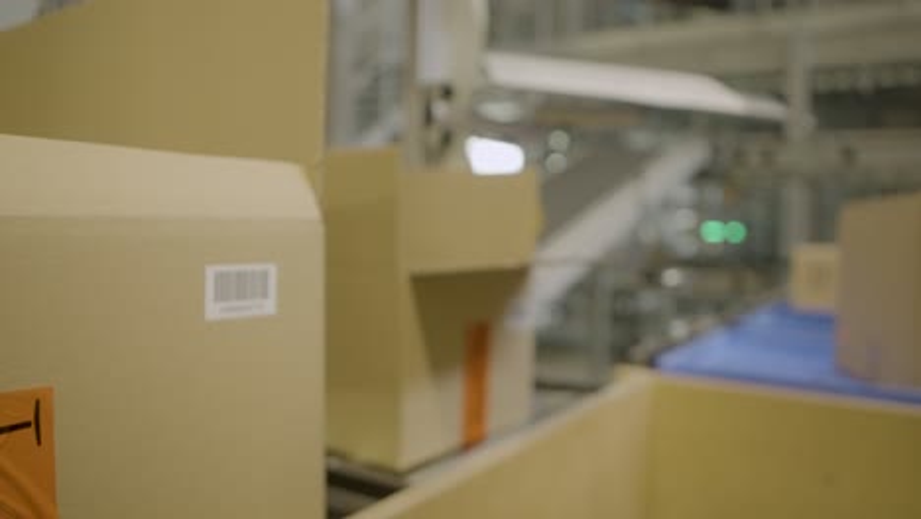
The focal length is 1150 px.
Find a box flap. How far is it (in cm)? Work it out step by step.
Location: (469, 221)
Edge pixels: (402, 225), (540, 219)
Apparent size = √((540 − 402)² + (225 − 219)²) = 138 px
Real size ≈ 21.0 cm
Depth = focal length × real size ÷ apparent size = 1150 × 21.0 ÷ 138 = 175.0 cm
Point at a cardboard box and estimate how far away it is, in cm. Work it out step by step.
Location: (426, 307)
Edge pixels: (418, 464), (429, 173)
Apparent size = √((429 − 418)² + (464 − 173)²) = 291 px
Real size ≈ 44.0 cm
Depth = focal length × real size ÷ apparent size = 1150 × 44.0 ÷ 291 = 173.9 cm
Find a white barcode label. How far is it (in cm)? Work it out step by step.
Location: (241, 291)
Edge pixels: (205, 295), (276, 286)
Apparent size = √((276 − 205)² + (295 − 286)²) = 72 px
Real size ≈ 7.5 cm
Depth = focal length × real size ÷ apparent size = 1150 × 7.5 ÷ 72 = 119.8 cm
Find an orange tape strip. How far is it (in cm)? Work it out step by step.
Location: (477, 384)
Edge pixels: (473, 445), (479, 323)
Apparent size = √((479 − 473)² + (445 − 323)²) = 122 px
Real size ≈ 19.9 cm
Depth = focal length × real size ÷ apparent size = 1150 × 19.9 ÷ 122 = 187.6 cm
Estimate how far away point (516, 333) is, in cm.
195.9
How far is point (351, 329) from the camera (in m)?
1.723
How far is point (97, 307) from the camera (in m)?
1.110
